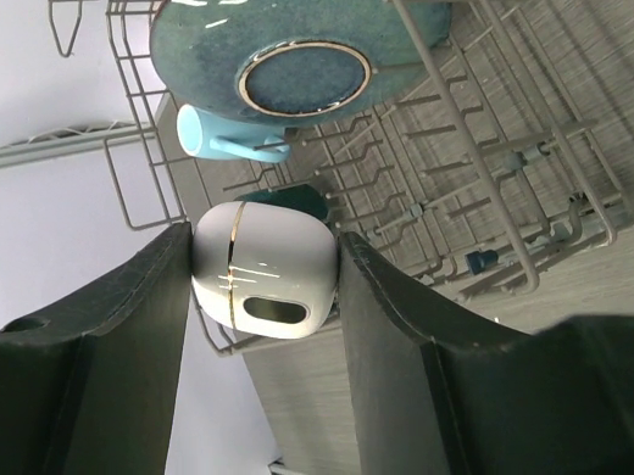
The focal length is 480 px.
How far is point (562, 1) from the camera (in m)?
0.311
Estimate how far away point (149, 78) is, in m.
0.891
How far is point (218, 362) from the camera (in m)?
0.930
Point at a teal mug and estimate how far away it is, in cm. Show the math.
Position in the image: (211, 137)
Edges: (177, 127), (289, 154)
Size in the image = sqrt((289 - 177)^2 + (154 - 127)^2) = 115 px
Physical size ≈ 12.9 cm
Distance from the camera = focal length * physical size / size in the image = 480 * 12.9 / 115 = 53.8 cm
